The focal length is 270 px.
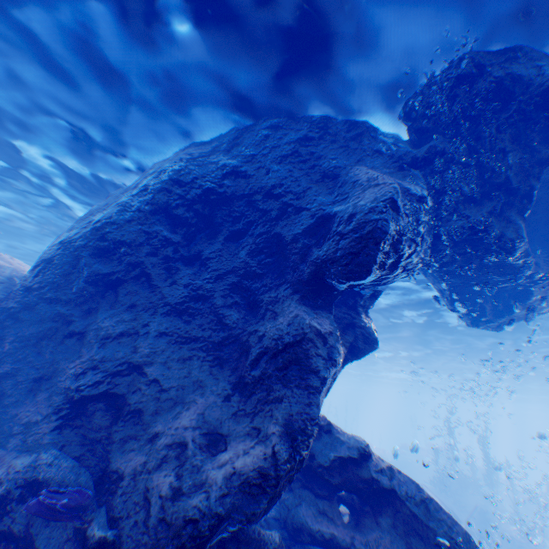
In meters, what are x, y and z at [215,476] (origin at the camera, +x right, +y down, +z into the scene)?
(-0.86, 2.96, 4.02)

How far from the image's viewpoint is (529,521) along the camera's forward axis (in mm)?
21719

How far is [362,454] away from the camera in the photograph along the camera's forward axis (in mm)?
5355

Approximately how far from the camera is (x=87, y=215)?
25.0 ft

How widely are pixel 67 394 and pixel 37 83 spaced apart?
8518 mm

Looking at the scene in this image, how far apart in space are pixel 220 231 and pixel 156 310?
2510 mm

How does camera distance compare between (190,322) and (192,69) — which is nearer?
(190,322)

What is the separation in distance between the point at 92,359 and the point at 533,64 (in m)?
10.9

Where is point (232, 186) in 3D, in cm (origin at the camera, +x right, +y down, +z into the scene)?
(-110, -232, 724)

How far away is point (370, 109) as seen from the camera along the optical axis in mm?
7004

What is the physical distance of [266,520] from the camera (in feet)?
20.1

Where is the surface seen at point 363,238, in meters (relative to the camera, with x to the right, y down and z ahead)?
(1.68, -0.69, 5.20)

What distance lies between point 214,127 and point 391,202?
5793mm

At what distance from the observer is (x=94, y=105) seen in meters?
8.13

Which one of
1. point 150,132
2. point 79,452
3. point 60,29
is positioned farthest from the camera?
point 150,132

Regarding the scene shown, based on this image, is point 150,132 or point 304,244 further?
point 150,132

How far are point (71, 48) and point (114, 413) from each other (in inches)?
340

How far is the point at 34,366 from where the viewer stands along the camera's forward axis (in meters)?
6.37

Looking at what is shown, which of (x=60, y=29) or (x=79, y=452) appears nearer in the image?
(x=79, y=452)

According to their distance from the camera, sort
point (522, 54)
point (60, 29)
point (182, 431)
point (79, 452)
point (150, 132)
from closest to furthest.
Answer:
1. point (182, 431)
2. point (79, 452)
3. point (522, 54)
4. point (60, 29)
5. point (150, 132)

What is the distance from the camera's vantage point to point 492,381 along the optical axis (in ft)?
116

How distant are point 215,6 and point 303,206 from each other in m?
4.42

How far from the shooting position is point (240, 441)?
4.65 metres
